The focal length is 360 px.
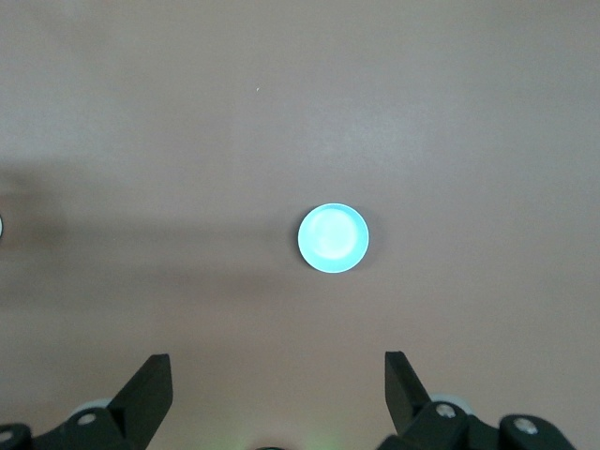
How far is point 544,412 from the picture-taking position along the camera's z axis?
705 millimetres

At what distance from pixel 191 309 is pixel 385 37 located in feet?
1.953

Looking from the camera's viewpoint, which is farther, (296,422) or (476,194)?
(296,422)

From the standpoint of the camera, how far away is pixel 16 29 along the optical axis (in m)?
0.612

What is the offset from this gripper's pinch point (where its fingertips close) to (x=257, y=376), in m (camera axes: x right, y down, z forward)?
(-0.077, 0.232, 0.539)

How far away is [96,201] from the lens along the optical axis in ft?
2.153

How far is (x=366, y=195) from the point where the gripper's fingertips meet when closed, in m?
0.511

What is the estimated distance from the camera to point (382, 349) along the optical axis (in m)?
0.690

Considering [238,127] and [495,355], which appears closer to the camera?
[238,127]

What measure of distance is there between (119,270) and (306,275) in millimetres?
349

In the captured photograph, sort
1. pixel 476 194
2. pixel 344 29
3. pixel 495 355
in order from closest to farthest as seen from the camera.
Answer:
pixel 344 29 → pixel 476 194 → pixel 495 355

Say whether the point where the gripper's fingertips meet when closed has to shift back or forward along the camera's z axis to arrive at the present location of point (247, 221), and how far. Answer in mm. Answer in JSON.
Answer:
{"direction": "forward", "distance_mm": 493}

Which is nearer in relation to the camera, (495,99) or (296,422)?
(495,99)

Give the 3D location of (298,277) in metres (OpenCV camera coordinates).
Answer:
(-0.007, 0.095, 0.672)

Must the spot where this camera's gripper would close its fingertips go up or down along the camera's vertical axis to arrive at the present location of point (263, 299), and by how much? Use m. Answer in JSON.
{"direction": "down", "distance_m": 0.077}

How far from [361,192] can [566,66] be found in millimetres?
402

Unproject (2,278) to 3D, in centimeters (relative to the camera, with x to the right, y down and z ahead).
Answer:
(-56.9, 10.0, 68.2)

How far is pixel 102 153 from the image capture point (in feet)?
2.108

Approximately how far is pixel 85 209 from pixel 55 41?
28.9 cm

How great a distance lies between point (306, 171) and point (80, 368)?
58.8cm

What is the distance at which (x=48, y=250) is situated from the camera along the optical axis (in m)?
0.672

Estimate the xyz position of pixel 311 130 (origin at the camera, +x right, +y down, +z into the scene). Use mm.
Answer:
(16, -166, 630)

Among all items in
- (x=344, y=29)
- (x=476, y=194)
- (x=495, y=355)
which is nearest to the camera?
(x=344, y=29)

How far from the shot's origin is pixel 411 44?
605mm

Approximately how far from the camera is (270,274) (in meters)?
0.672

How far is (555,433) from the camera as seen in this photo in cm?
9.4

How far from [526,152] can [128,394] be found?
0.705 m
